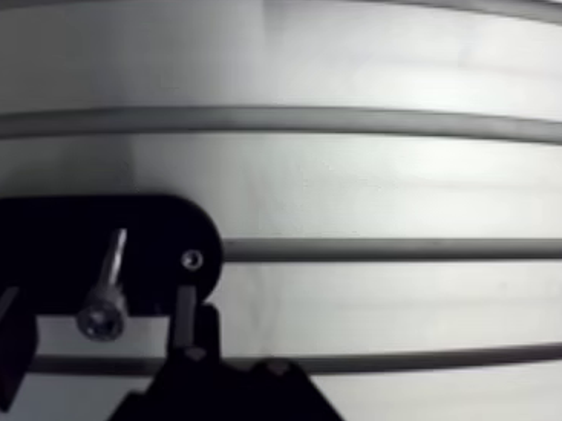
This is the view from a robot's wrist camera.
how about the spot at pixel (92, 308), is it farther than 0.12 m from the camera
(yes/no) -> yes
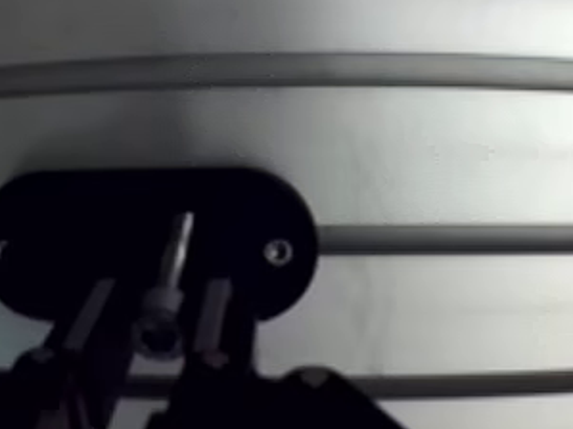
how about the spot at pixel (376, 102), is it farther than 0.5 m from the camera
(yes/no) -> no
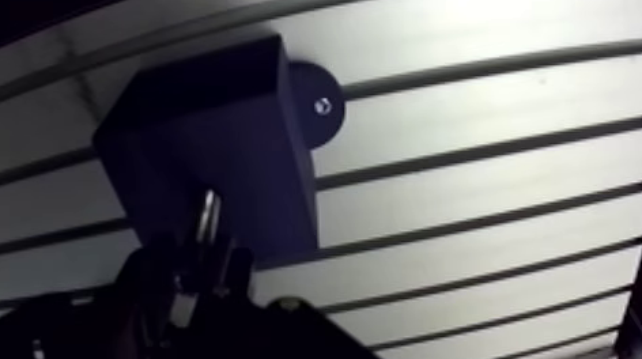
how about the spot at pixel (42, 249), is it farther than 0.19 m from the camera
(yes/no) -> yes
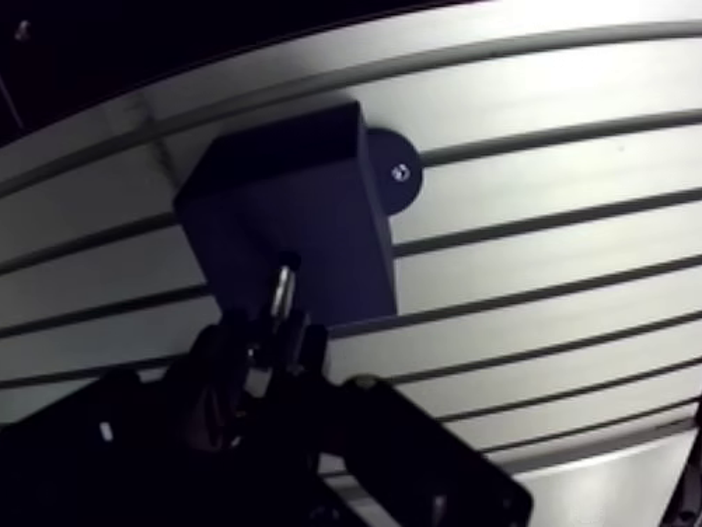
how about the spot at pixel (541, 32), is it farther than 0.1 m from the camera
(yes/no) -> yes
